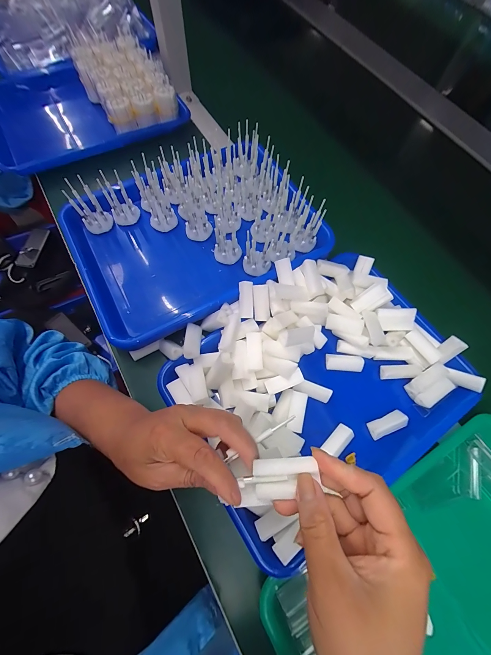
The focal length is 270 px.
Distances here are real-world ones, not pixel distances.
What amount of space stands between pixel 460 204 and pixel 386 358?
5.082ft

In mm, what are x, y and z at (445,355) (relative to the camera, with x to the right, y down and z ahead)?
(247, 34, 332)

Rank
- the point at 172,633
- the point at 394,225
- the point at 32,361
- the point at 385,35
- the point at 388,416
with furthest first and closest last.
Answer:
the point at 394,225 > the point at 385,35 > the point at 388,416 > the point at 32,361 > the point at 172,633

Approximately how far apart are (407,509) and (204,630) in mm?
229

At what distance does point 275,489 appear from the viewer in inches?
7.38

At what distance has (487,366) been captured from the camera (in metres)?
1.704

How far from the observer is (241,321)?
34.2cm

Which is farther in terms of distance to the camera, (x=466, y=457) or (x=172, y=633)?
(x=466, y=457)

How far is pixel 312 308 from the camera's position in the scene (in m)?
0.339

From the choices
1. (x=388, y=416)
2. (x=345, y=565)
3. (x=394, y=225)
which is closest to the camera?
(x=345, y=565)

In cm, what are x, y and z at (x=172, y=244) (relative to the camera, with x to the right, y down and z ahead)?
(-11.0, -12.5, 40.4)

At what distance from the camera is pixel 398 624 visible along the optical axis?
0.131 meters

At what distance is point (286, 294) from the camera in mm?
341

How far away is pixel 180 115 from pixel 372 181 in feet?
3.941

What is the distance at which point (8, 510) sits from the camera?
162 mm

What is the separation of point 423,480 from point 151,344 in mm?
350

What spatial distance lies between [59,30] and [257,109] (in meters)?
0.547

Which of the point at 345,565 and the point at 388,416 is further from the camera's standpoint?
the point at 388,416

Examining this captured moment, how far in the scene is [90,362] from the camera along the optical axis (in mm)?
325

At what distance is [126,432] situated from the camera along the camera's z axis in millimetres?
223

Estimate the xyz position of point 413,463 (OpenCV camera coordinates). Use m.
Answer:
(0.184, 0.149, 0.294)

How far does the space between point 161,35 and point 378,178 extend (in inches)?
46.54

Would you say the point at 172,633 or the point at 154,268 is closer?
the point at 172,633
